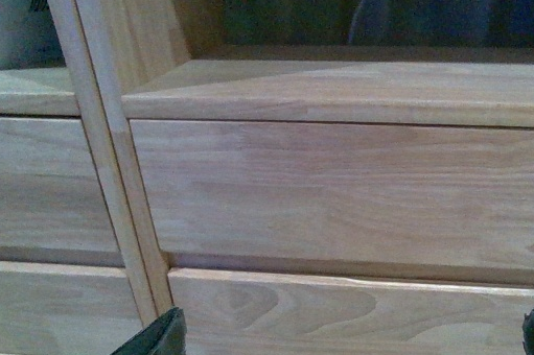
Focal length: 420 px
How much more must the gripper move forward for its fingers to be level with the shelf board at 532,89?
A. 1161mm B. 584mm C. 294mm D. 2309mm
C. 294mm
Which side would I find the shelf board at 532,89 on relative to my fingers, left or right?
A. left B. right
B. right
